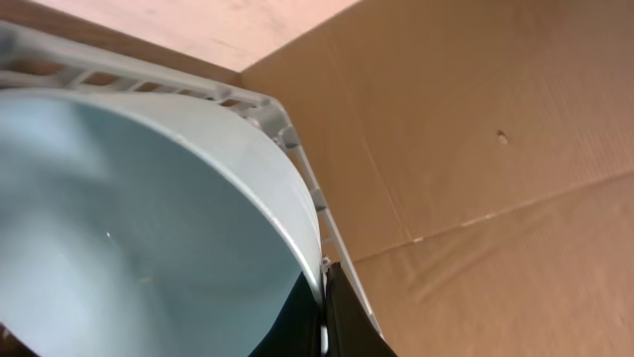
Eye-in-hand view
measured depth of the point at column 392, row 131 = 53.8 centimetres
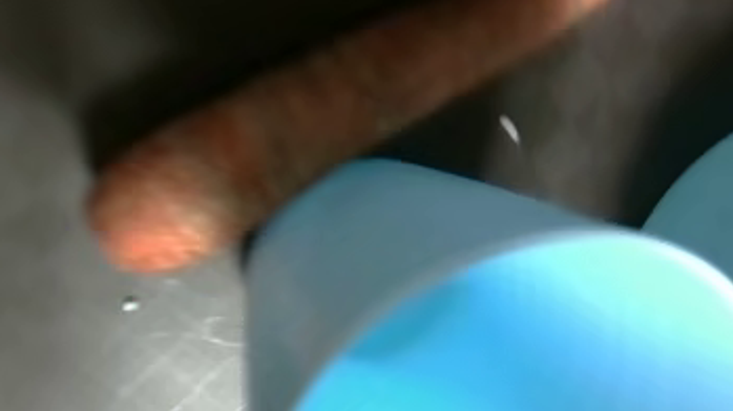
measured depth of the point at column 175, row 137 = 13.1 centimetres
